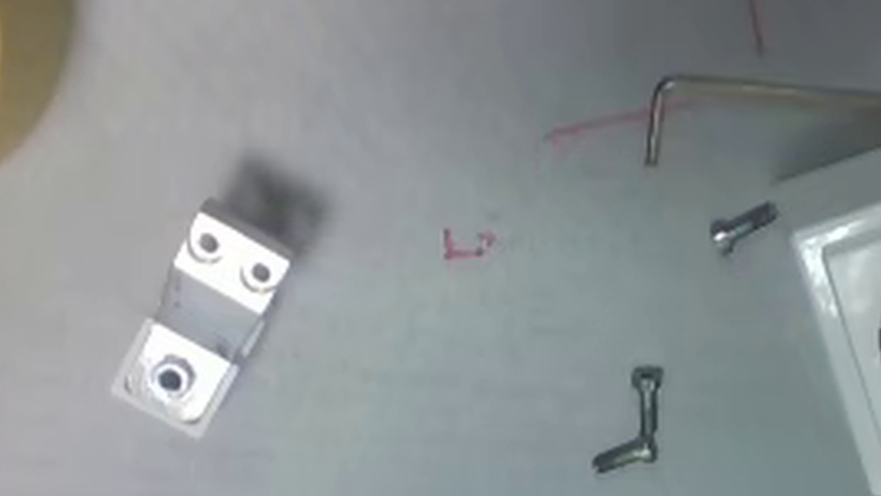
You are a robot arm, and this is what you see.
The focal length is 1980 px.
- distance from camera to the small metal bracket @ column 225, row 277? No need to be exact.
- 0.54 m
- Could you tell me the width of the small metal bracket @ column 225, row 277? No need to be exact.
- 0.03 m
